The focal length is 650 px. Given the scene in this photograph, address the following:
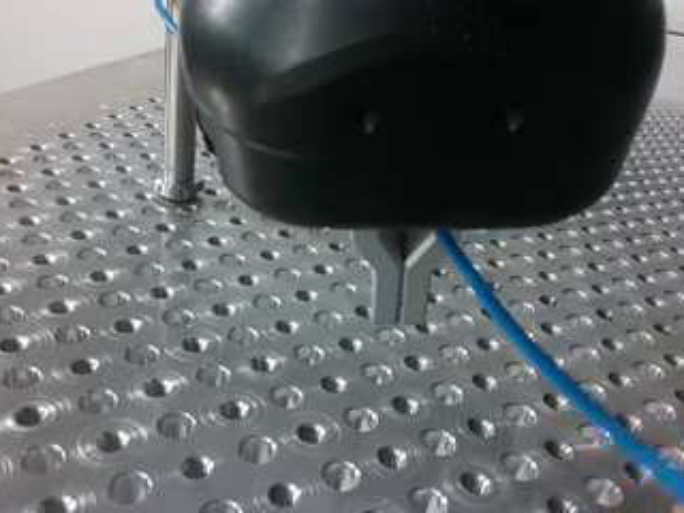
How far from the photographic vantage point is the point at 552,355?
7.94 inches

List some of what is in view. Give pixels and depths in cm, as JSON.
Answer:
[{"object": "post", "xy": [176, 118], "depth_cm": 24.6}]

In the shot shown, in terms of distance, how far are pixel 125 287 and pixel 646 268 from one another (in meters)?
0.208

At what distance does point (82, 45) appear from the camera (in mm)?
1257

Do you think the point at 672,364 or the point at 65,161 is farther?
the point at 65,161

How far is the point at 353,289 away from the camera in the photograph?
0.725 feet

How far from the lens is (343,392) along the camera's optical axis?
171 mm

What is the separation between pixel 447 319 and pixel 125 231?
11.7 centimetres

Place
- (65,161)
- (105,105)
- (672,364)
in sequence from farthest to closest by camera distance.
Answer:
(105,105) → (65,161) → (672,364)

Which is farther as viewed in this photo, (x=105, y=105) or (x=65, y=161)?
(x=105, y=105)

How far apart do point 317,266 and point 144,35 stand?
1120 millimetres

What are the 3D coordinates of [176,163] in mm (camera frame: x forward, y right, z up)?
(253, -64, 36)

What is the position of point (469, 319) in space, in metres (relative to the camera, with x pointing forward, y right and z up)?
(0.215, 0.042, -0.021)

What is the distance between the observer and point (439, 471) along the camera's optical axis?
0.495 ft

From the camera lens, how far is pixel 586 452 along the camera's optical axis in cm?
16.5

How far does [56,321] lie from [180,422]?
5.2 centimetres

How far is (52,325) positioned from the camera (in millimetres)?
177

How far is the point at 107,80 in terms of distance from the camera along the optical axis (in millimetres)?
393
